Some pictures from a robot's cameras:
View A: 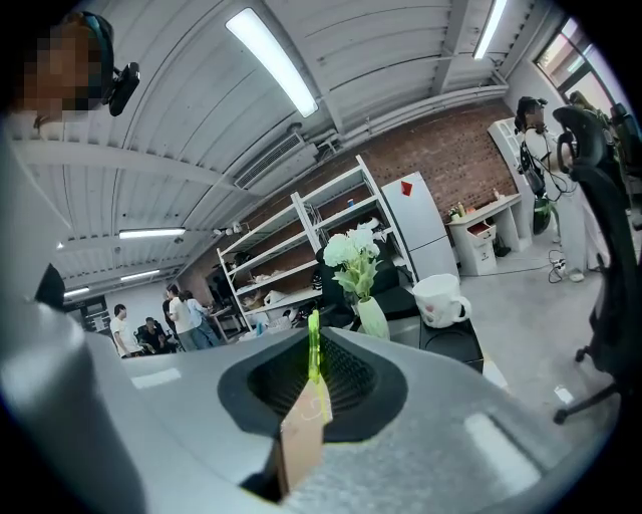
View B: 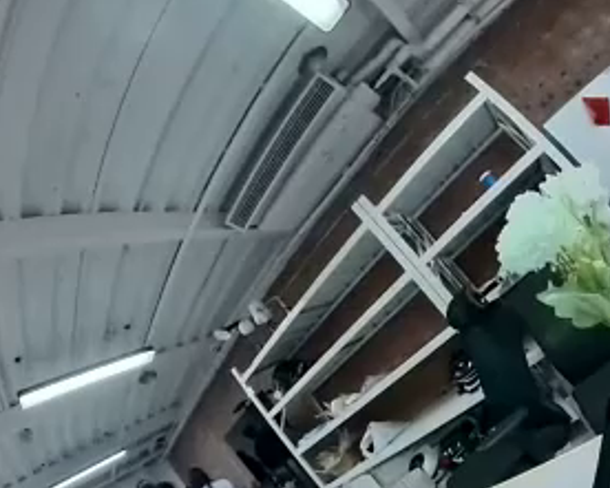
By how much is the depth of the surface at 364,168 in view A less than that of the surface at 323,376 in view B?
3.7 feet

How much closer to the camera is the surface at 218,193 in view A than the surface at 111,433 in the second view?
6.4 feet

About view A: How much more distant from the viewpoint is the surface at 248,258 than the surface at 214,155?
3.2 feet

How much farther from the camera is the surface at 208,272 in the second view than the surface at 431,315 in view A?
10.3 feet

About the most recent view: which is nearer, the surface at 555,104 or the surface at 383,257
the surface at 555,104

